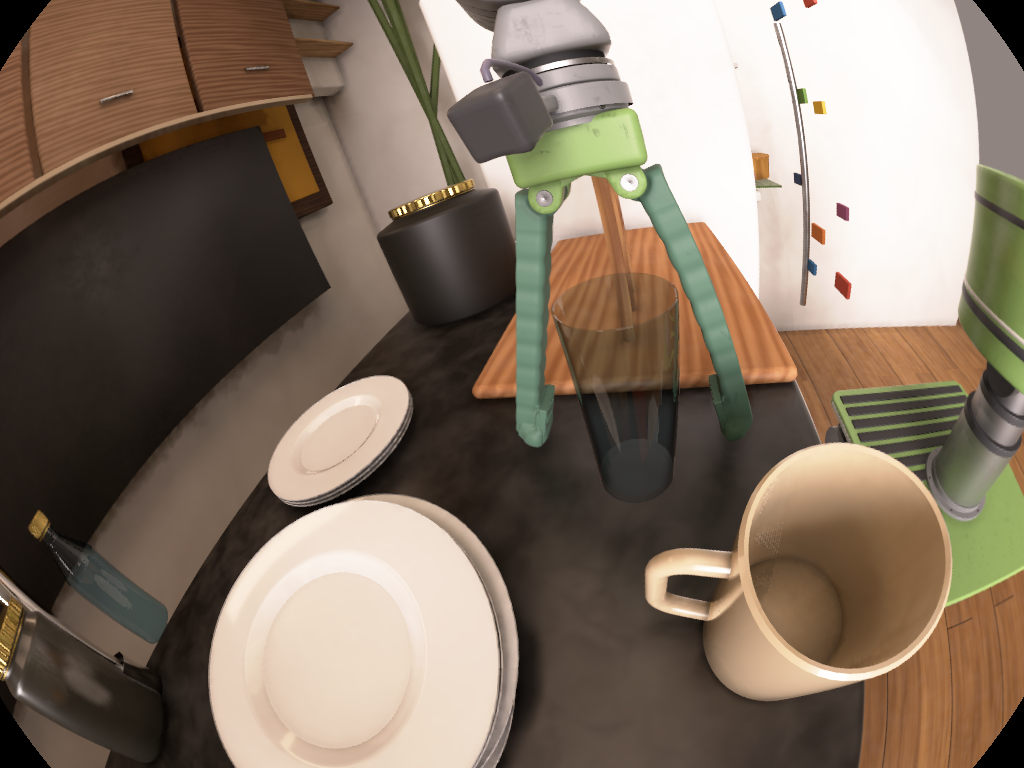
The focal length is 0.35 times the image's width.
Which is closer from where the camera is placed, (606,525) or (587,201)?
(606,525)

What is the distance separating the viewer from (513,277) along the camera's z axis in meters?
0.621

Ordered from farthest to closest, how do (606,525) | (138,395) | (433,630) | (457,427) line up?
1. (138,395)
2. (457,427)
3. (606,525)
4. (433,630)

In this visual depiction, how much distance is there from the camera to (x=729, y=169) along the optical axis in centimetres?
57.3

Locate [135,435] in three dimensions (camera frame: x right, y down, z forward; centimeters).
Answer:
(-120.7, 16.5, 69.9)

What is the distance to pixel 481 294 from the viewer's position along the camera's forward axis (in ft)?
1.936

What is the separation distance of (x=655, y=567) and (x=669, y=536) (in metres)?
0.107

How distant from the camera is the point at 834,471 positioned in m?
0.115

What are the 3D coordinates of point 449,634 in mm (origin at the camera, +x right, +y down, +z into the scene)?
(-36, 143, 170)

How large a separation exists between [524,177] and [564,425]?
0.760 ft

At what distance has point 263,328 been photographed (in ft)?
3.977

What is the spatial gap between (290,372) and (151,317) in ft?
2.402

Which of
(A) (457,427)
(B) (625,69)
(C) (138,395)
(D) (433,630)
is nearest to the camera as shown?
(D) (433,630)

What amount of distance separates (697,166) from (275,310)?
153.7 centimetres

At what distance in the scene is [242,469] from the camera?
117.9cm

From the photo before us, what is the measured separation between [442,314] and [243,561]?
0.483 metres

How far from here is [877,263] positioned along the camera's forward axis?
115.3 cm

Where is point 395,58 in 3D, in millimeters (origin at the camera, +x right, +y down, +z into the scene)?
(-601, -1678, 1260)

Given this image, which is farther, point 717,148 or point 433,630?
point 717,148

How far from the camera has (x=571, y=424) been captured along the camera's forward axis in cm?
33.6

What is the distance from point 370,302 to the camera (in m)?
1.956

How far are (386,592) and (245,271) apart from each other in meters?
1.455

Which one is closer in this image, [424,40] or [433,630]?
[433,630]
